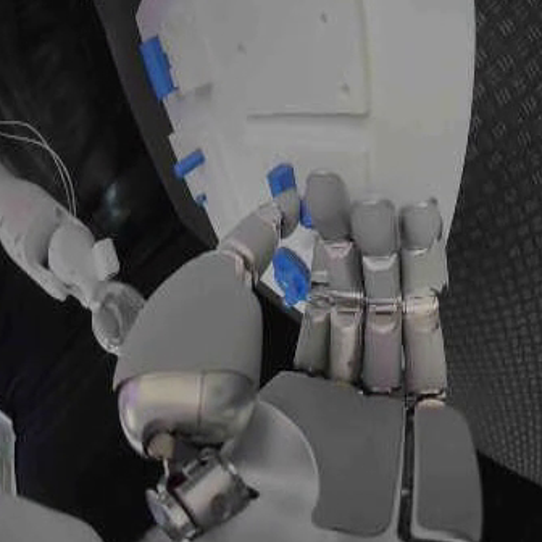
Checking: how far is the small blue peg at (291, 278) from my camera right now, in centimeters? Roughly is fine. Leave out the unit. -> 22
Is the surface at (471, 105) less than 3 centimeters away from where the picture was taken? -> No.
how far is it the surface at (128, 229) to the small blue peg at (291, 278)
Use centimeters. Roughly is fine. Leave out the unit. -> 65
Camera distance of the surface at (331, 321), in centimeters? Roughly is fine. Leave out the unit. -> 11
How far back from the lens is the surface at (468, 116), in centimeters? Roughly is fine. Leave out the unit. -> 6
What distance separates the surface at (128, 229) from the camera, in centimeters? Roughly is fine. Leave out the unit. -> 63
